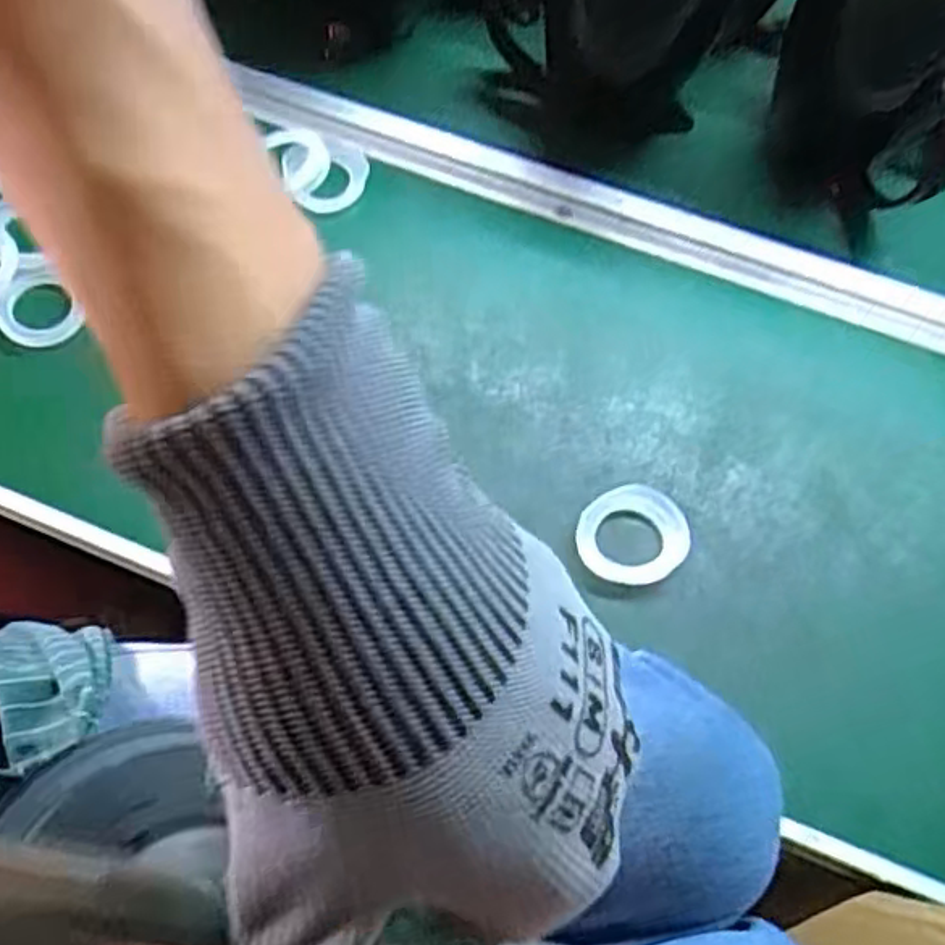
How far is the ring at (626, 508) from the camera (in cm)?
52.1
